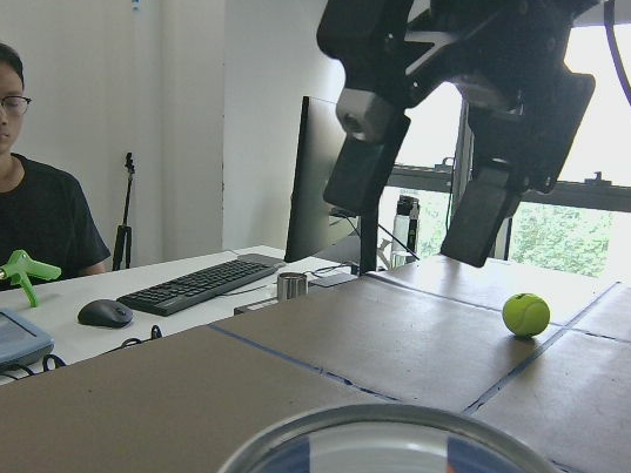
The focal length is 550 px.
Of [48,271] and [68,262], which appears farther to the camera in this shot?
[68,262]

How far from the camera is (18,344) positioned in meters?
0.897

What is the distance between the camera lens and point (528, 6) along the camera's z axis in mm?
263

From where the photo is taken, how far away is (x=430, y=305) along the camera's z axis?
37.43 inches

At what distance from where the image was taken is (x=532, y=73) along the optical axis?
0.924 feet

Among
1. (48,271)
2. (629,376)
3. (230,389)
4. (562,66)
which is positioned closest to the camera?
(562,66)

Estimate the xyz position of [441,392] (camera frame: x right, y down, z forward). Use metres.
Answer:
(0.144, 0.179, 0.618)

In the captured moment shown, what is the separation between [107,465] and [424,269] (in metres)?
0.873

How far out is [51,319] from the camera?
1.082m

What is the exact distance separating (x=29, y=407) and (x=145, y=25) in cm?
227.8

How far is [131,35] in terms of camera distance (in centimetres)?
253.5

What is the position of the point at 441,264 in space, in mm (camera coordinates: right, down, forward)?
(294, 66, 1267)

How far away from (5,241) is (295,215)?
776mm

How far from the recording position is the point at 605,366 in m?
0.706

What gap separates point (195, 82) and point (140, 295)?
1.486 m

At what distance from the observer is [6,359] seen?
0.841 metres

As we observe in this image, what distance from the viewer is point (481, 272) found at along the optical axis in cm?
120.3

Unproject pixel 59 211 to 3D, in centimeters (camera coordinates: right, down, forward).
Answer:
(-66.8, -6.4, 145.9)

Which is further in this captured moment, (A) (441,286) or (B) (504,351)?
(A) (441,286)

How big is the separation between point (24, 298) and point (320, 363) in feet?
2.670

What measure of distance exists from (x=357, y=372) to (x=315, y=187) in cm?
53.6

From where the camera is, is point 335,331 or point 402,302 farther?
point 402,302

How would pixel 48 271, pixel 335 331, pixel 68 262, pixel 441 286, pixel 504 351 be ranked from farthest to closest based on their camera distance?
pixel 68 262, pixel 48 271, pixel 441 286, pixel 335 331, pixel 504 351
